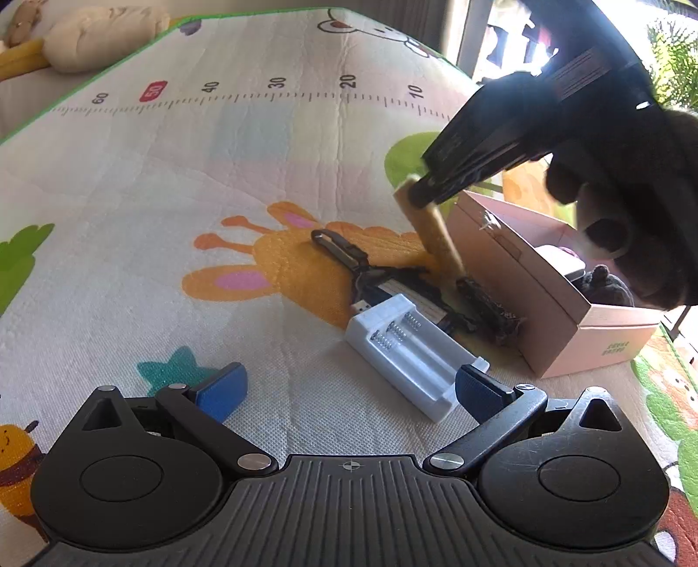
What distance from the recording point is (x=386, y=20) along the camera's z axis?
732mm

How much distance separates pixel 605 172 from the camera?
3.87 inches

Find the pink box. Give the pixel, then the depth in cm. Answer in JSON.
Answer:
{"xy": [545, 305], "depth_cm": 20.4}

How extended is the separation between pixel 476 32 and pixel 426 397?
1213mm

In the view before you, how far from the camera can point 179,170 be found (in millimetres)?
328

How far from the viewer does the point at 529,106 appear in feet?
0.331

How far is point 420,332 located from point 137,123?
17.79 inches

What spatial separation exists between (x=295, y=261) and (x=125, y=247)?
5.62 inches

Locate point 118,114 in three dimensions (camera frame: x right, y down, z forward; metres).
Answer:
(-0.343, -0.259, 0.342)

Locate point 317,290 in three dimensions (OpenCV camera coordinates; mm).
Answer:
(-23, 1, 232)

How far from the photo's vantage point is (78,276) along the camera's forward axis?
0.175 meters

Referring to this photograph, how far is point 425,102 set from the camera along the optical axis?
41.1cm

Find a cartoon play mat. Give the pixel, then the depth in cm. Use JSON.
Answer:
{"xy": [218, 175], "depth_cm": 34.1}

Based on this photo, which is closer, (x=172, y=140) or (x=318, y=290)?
(x=318, y=290)

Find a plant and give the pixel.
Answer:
(676, 57)

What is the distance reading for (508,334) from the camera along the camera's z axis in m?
0.219

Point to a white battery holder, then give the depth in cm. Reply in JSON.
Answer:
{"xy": [409, 349], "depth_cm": 19.0}

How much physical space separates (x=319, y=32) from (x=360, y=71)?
140mm

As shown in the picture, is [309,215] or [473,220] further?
[309,215]

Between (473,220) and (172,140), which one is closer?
(473,220)

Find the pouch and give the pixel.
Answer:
(433, 235)

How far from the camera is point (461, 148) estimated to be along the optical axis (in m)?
0.129
